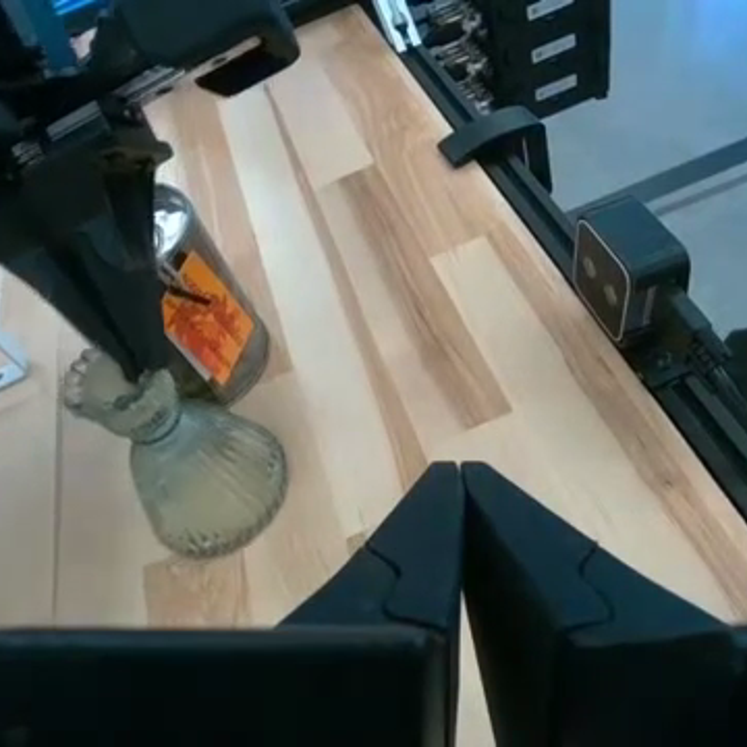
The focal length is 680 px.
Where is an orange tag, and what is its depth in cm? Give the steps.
Position in the image: (210, 328)
Opposite edges: (178, 347), (230, 295)
Apparent span = √((230 - 178)² + (347 - 295)²) = 74 px
Physical span ≈ 3.5 cm
Distance from the camera = focal length × physical span / apparent span = 680 × 3.5 / 74 = 32.2 cm
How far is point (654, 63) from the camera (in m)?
1.86
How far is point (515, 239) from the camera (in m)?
0.37
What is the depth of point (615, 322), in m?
0.29
